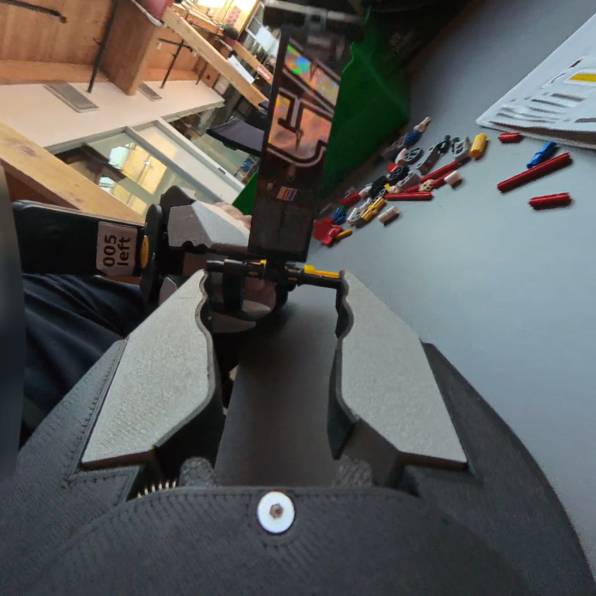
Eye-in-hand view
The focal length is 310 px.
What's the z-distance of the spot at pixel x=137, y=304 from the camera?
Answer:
406 millimeters
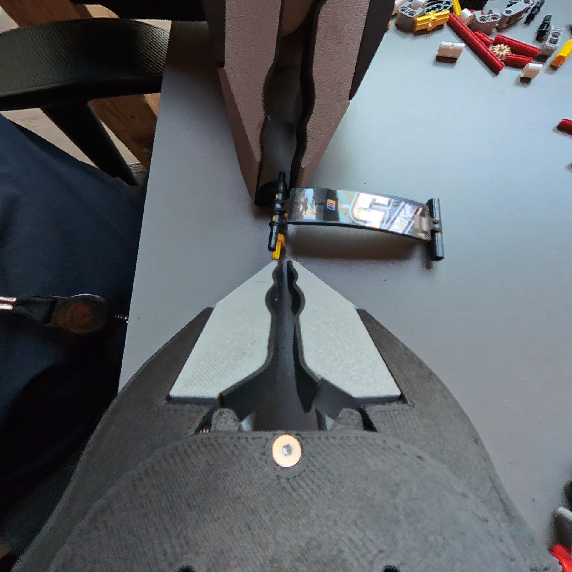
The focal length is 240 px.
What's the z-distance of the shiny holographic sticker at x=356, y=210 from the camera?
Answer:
133 millimeters
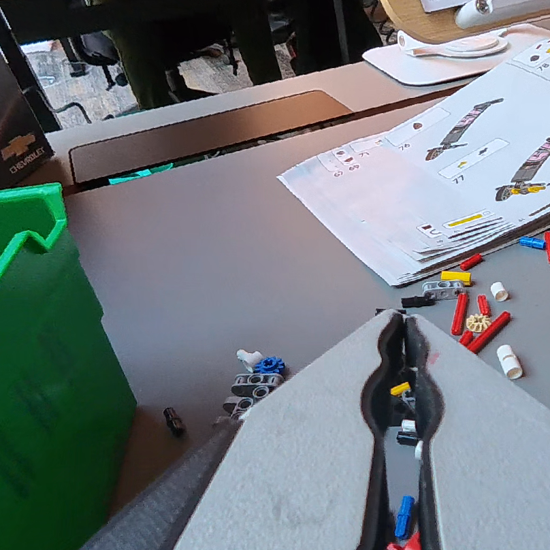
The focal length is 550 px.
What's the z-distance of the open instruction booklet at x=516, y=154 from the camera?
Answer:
376 millimeters
